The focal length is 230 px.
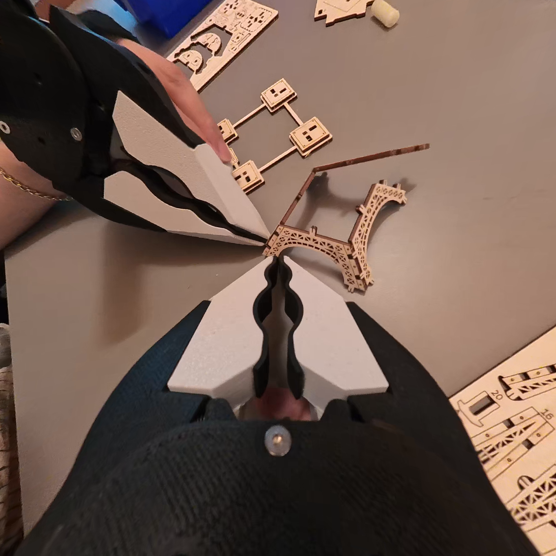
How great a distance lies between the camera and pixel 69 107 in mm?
115

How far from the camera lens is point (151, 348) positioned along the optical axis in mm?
74

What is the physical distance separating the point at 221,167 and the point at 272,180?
0.057 metres

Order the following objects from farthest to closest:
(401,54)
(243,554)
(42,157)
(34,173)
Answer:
(34,173)
(401,54)
(42,157)
(243,554)

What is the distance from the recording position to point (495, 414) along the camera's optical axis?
0.338 feet

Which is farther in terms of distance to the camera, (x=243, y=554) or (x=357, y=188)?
(x=357, y=188)

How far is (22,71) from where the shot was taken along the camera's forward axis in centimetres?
10.8

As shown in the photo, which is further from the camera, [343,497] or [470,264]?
[470,264]

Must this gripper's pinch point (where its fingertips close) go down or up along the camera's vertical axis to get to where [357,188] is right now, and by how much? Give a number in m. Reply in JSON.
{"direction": "up", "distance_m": 0.045}

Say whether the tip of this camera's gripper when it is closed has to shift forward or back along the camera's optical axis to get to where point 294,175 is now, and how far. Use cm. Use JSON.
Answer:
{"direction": "forward", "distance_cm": 2.2}

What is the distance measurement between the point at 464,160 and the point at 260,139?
145 millimetres

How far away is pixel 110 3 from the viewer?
377 mm

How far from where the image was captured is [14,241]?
0.267m

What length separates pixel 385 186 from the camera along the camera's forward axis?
131 millimetres

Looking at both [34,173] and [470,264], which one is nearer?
[470,264]

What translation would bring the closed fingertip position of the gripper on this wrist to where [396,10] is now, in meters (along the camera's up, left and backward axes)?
(0.189, -0.090, -0.025)

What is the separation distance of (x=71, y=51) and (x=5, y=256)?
0.278m

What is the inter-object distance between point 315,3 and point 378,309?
0.294 m

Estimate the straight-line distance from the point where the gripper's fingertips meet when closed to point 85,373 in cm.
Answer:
17.7

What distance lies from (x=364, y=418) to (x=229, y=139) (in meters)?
0.223

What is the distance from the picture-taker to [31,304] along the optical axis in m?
0.225

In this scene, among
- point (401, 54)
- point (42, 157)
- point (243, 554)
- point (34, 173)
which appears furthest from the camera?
point (34, 173)

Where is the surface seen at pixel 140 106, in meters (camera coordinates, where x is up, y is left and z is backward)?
(0.083, 0.066, -0.113)

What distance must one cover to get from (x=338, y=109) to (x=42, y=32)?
6.63 inches

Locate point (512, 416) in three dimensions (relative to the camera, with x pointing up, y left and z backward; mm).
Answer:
(-60, -102, -101)

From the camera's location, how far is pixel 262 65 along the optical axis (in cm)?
22.1

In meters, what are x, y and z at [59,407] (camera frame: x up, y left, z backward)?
(-0.100, 0.169, -0.180)
